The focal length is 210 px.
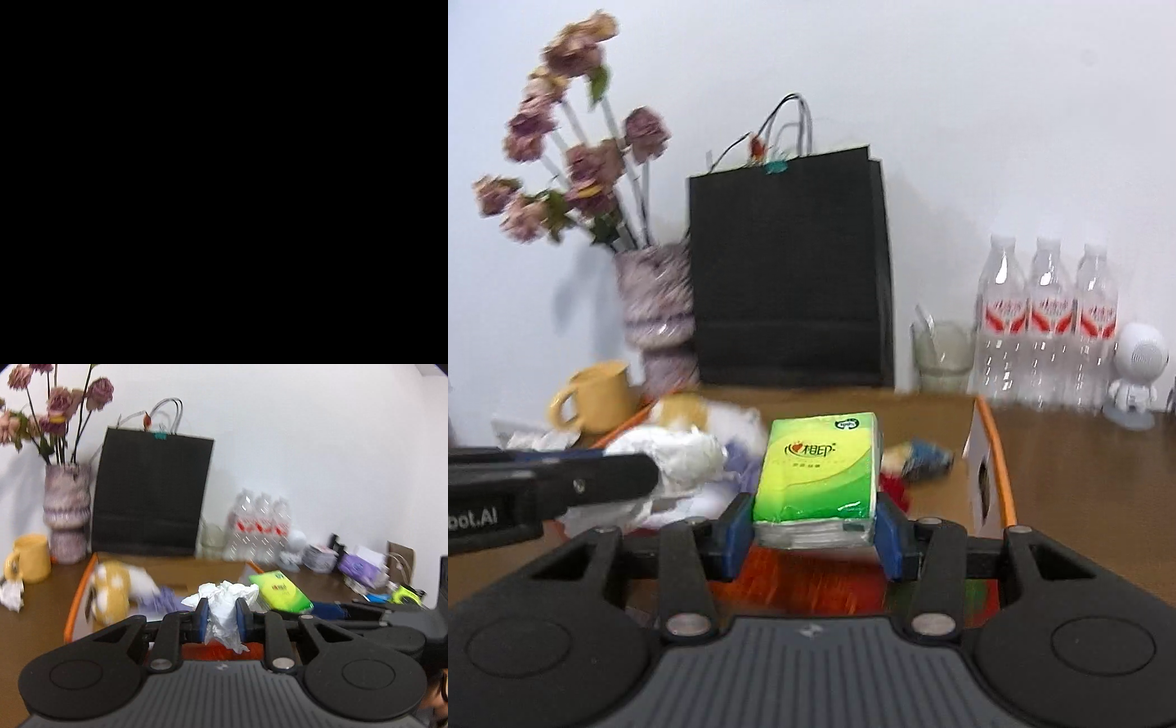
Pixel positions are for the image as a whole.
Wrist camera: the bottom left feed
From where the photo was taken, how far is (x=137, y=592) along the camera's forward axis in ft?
1.08

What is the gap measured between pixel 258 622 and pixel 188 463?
0.41m

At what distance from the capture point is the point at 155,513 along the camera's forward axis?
44.8 cm

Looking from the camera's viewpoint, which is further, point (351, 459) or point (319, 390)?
point (351, 459)

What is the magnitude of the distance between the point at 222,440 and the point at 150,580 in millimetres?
426

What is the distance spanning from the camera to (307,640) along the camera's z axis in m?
0.08

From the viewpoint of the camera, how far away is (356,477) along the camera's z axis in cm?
71.3

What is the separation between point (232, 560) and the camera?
1.510 ft

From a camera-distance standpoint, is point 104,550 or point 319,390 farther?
point 319,390

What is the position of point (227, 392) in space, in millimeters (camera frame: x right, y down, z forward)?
(12, -458, 474)

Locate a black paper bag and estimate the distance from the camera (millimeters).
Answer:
(151, 493), 432 millimeters

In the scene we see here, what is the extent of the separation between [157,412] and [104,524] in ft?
1.07

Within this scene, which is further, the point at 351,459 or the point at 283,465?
the point at 351,459

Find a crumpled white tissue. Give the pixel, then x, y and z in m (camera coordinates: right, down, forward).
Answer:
[225, 602], at (0.002, 0.034, 0.140)

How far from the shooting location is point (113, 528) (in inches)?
16.83

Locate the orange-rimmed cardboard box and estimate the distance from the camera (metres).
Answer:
(77,597), 0.222 metres

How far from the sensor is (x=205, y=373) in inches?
16.98

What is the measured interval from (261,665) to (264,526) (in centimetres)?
57.2

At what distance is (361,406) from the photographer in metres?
0.59

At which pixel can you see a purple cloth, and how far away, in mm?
(165, 602), 282 mm

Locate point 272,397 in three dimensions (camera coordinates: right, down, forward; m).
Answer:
(0.153, -0.480, 0.510)

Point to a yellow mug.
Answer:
(29, 558)
